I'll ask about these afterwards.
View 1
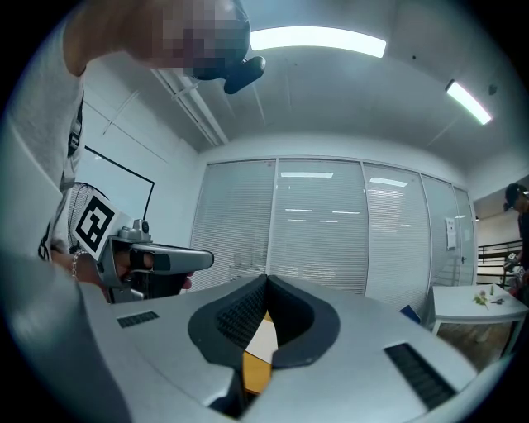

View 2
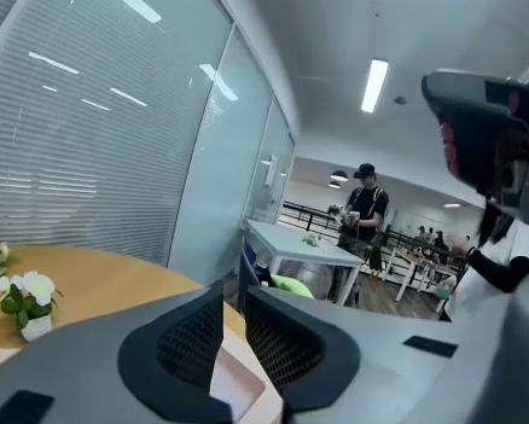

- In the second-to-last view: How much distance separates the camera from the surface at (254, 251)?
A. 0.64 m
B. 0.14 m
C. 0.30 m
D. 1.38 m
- D. 1.38 m
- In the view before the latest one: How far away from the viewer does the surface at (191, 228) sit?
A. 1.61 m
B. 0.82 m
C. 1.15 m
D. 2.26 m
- A. 1.61 m
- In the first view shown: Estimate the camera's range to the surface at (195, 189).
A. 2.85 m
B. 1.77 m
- B. 1.77 m
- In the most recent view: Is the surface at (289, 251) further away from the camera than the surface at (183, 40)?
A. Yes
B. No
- A. Yes
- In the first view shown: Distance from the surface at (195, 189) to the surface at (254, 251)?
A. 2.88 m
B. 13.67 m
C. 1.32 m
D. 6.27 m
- C. 1.32 m
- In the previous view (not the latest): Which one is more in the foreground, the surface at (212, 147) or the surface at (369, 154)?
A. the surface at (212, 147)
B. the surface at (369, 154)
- B. the surface at (369, 154)
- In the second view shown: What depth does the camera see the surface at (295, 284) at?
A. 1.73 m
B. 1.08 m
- B. 1.08 m
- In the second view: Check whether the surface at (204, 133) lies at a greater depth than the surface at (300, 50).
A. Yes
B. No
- B. No
